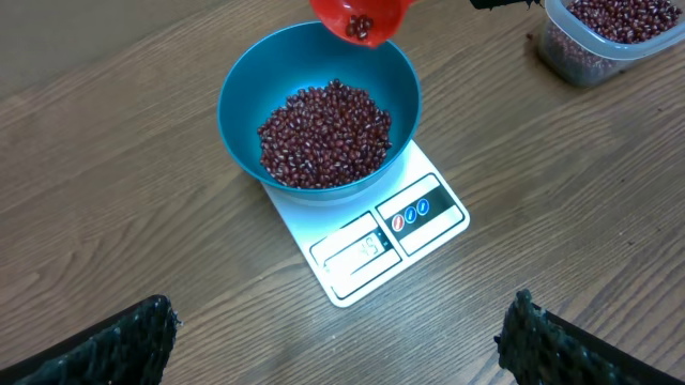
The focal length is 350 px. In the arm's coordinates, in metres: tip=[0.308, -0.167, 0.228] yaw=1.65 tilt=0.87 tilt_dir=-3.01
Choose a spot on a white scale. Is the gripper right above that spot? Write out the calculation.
White scale: at (428, 218)
Spot straight below the gripper: (357, 337)
Error right in the picture ~ 0.067 m
Error up in the picture ~ 0.104 m
Picture right, in the arm's axes = (cos(yaw), sin(yaw)) = (cos(1.65), sin(1.65)) = (-0.079, 0.997)
Picture up, in the arm's axes = (-sin(yaw), cos(yaw)) = (-0.997, -0.079)
Move = error right * picture right + error up * picture up = 0.067 * (-0.079, 0.997) + 0.104 * (-0.997, -0.079) = (-0.109, 0.059) m
Target = tip + move = (0.308, -0.167) + (-0.109, 0.059) = (0.199, -0.108) m
Distance to move = sqrt((-0.109)**2 + 0.059**2) = 0.124 m
Lined up (within 0.02 m)? 0.124 >= 0.02, so no
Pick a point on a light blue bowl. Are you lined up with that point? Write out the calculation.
Light blue bowl: at (244, 98)
Spot straight below the gripper: (357, 337)
Error right in the picture ~ -0.101 m
Error up in the picture ~ 0.198 m
Picture right, in the arm's axes = (cos(yaw), sin(yaw)) = (cos(1.65), sin(1.65)) = (-0.079, 0.997)
Picture up, in the arm's axes = (-sin(yaw), cos(yaw)) = (-0.997, -0.079)
Move = error right * picture right + error up * picture up = -0.101 * (-0.079, 0.997) + 0.198 * (-0.997, -0.079) = (-0.189, -0.116) m
Target = tip + move = (0.308, -0.167) + (-0.189, -0.116) = (0.119, -0.283) m
Distance to move = sqrt((-0.189)**2 + (-0.116)**2) = 0.222 m
Lined up (within 0.02 m)? 0.222 >= 0.02, so no
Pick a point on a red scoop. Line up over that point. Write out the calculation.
Red scoop: at (361, 16)
Spot straight below the gripper: (357, 337)
Error right in the picture ~ 0.007 m
Error up in the picture ~ 0.189 m
Picture right, in the arm's axes = (cos(yaw), sin(yaw)) = (cos(1.65), sin(1.65)) = (-0.079, 0.997)
Picture up, in the arm's axes = (-sin(yaw), cos(yaw)) = (-0.997, -0.079)
Move = error right * picture right + error up * picture up = 0.007 * (-0.079, 0.997) + 0.189 * (-0.997, -0.079) = (-0.189, -0.008) m
Target = tip + move = (0.308, -0.167) + (-0.189, -0.008) = (0.119, -0.175) m
Distance to move = sqrt((-0.189)**2 + (-0.008)**2) = 0.189 m
Lined up before moving (within 0.02 m)? 0.189 >= 0.02, so no
